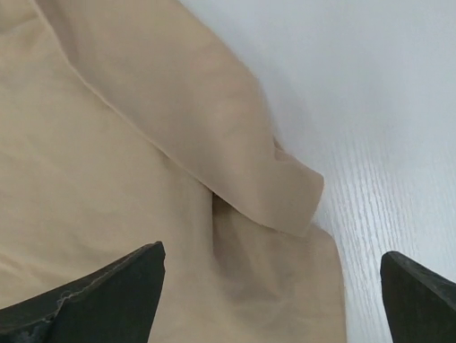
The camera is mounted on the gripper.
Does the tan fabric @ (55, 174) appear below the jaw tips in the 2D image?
No.
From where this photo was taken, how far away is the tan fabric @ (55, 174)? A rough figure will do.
11 inches.
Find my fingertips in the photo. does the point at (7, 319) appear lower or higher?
Lower.
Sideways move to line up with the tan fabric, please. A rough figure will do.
Left by 6 inches.
